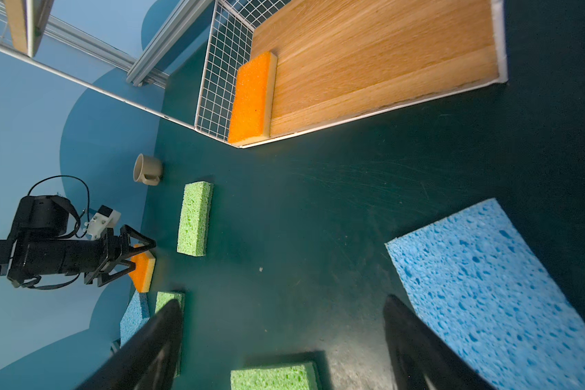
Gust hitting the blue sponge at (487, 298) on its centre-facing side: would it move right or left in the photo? right
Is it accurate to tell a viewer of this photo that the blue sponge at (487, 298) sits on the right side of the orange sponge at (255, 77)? yes
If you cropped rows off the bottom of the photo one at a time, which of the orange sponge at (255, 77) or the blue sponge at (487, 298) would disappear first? the blue sponge
